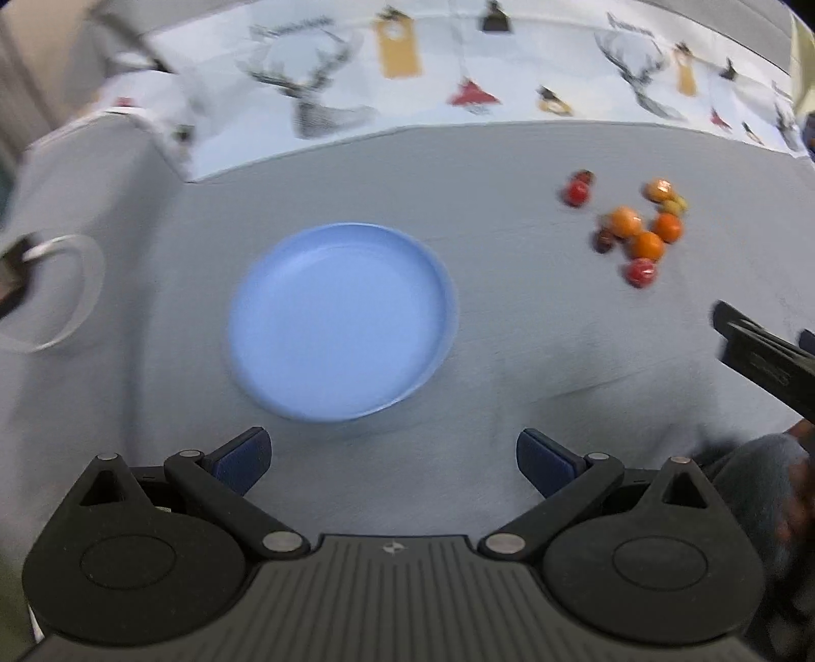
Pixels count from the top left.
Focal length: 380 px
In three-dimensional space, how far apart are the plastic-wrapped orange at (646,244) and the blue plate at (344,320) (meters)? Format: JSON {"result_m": 0.33}
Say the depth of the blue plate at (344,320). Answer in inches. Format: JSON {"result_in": 13}
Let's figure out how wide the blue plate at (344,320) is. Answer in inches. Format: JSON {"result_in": 8}
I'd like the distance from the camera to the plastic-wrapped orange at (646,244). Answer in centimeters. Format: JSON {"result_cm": 34}
